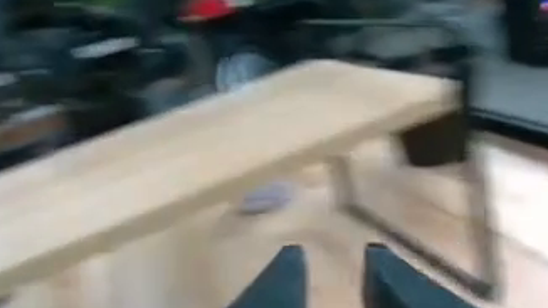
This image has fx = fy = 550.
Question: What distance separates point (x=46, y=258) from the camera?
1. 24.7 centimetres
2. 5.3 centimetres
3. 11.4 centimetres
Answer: 1. 24.7 centimetres

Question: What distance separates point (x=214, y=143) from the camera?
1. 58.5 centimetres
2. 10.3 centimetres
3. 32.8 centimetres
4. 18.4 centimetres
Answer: 3. 32.8 centimetres

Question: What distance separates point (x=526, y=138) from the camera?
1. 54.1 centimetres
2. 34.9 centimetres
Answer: 1. 54.1 centimetres

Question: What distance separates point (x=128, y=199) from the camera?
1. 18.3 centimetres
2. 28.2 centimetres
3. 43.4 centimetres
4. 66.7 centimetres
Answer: 2. 28.2 centimetres

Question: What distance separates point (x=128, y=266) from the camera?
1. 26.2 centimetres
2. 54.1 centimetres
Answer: 2. 54.1 centimetres

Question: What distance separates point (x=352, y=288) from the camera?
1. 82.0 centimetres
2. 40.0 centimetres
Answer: 2. 40.0 centimetres

